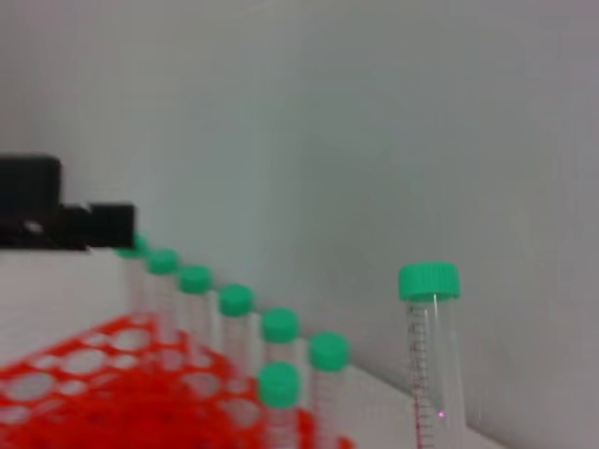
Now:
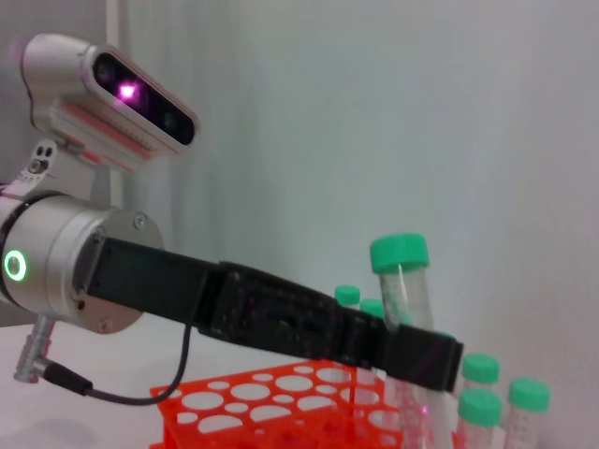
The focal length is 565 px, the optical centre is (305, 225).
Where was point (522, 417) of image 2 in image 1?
[324, 376]
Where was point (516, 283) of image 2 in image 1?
[319, 205]
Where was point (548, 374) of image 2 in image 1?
[355, 291]
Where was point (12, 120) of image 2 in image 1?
out of view
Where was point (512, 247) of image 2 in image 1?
[312, 168]
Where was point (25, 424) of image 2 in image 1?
out of view
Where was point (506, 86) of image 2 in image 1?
out of view
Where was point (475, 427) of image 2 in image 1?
[276, 406]
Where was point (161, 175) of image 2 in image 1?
out of view
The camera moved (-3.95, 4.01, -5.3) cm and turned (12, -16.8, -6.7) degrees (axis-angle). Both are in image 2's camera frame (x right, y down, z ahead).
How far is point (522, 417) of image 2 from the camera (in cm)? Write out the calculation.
Match in image 1: (324, 376)
Lens distortion: small
Corrected for the turn = (324, 376) rotated by (-12, 16.8, 6.7) degrees = (478, 537)
Shift in y = 537 − 417 = 120 px
Pixels from centre = 537 − 225 = 312 px
Depth = (focal length × move down − pixels from centre × move ahead) ÷ shift = (565 × 4.01 − 312 × (-5.3)) ÷ 120 = (2265.65 − (-1653.6)) ÷ 120 = 3919.25 ÷ 120 = 32.7 cm
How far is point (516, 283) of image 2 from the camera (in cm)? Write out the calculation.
Match in image 1: (319, 205)
Lens distortion: small
Corrected for the turn = (319, 205) rotated by (-12, 16.8, 6.7) degrees = (488, 339)
Shift in y = 339 − 283 = 56 px
Pixels from centre = 339 − 225 = 114 px
Depth = (focal length × move down − pixels from centre × move ahead) ÷ shift = (565 × 4.01 − 114 × (-5.3)) ÷ 56 = (2265.65 − (-604.2)) ÷ 56 = 2869.85 ÷ 56 = 51.2 cm
